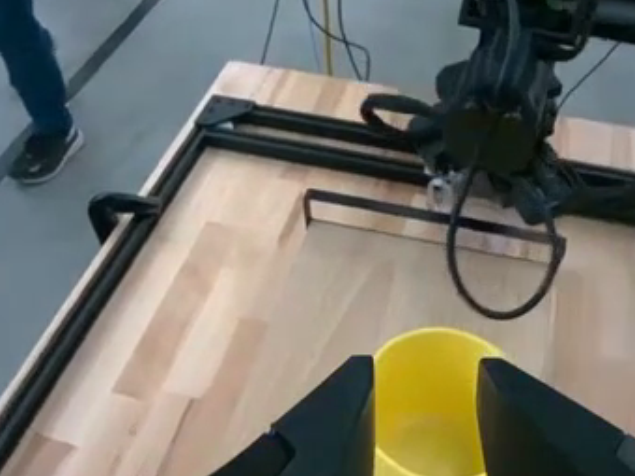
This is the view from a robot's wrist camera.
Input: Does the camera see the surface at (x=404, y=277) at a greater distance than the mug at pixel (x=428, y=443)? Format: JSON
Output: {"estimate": true}
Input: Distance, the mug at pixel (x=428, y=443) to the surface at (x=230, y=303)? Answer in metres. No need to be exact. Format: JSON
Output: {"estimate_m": 0.31}
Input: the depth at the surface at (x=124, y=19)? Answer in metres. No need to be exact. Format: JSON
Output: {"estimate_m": 2.75}
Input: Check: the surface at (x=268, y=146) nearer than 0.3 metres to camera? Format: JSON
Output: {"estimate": false}
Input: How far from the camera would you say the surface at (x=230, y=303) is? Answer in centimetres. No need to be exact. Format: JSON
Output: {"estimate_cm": 63}
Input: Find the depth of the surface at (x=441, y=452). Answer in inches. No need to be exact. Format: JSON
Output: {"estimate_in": 14}
